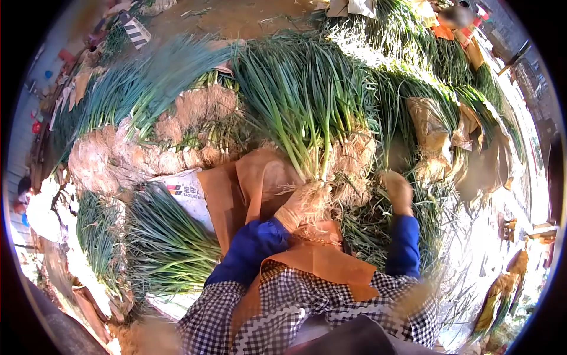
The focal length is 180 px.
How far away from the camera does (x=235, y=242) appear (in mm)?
420

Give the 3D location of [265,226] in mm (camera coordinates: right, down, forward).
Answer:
(-47, 110, 414)

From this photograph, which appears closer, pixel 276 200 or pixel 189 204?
pixel 276 200

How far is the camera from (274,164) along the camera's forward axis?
51.9 cm

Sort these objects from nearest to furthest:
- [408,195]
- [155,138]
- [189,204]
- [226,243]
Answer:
[408,195]
[226,243]
[155,138]
[189,204]

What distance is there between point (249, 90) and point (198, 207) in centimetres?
56.5

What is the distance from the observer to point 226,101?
0.636 meters

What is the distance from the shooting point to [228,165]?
576 mm

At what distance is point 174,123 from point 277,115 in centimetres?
42.1

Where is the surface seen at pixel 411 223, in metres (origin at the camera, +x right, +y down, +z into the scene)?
(0.341, 0.117, 0.394)

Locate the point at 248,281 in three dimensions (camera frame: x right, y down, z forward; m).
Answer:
(-0.077, 0.208, 0.327)

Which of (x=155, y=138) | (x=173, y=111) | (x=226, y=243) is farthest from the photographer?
(x=155, y=138)

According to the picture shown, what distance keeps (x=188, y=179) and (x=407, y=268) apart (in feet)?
3.018

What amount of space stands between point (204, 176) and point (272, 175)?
0.810 feet

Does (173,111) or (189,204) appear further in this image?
(189,204)

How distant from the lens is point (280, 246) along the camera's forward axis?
0.415 metres

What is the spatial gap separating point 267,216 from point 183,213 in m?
0.530

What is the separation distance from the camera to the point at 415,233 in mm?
386

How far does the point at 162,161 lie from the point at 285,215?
602mm

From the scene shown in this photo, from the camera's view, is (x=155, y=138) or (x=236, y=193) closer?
(x=236, y=193)

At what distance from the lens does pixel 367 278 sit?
0.264 meters

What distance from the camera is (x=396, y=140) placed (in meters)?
0.858

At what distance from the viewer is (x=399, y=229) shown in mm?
402
